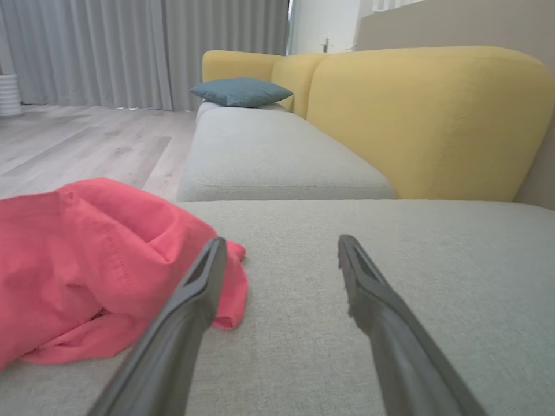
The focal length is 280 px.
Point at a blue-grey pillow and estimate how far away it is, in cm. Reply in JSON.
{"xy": [239, 92], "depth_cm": 161.6}
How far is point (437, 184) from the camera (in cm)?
70.4
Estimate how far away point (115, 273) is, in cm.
17.8
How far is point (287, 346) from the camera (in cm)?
23.4
